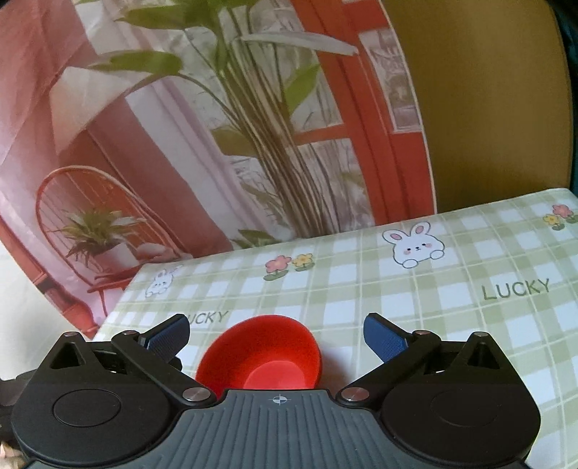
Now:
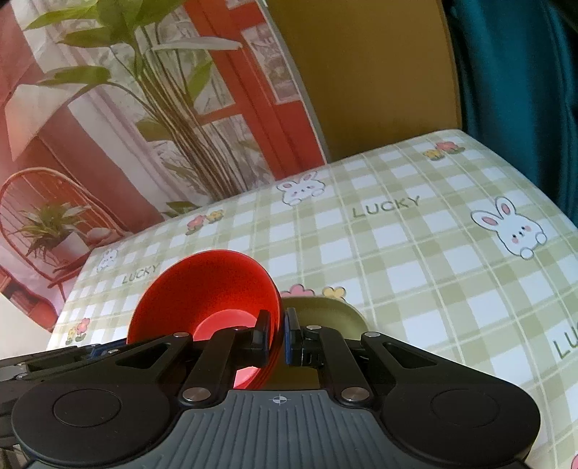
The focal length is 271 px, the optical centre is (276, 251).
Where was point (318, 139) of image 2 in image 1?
[432, 182]
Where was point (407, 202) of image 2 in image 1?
[538, 285]
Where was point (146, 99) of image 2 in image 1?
[229, 101]
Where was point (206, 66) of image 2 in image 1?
[311, 71]
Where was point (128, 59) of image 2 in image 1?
[208, 48]
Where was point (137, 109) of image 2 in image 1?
[215, 113]
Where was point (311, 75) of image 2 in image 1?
[435, 104]
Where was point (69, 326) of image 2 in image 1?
hidden
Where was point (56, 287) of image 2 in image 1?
[96, 293]
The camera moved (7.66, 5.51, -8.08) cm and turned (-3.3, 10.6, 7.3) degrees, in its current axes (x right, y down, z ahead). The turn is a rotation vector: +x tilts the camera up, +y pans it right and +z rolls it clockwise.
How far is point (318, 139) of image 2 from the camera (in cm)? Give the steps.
Match in image 1: (432, 182)
Lens distortion: too large to triangulate
Depth by eye ≈ 46.4 cm
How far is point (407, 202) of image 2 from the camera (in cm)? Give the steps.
Match in image 1: (538, 285)
Lens distortion: too large to triangulate
Depth by eye ≈ 31.6 cm
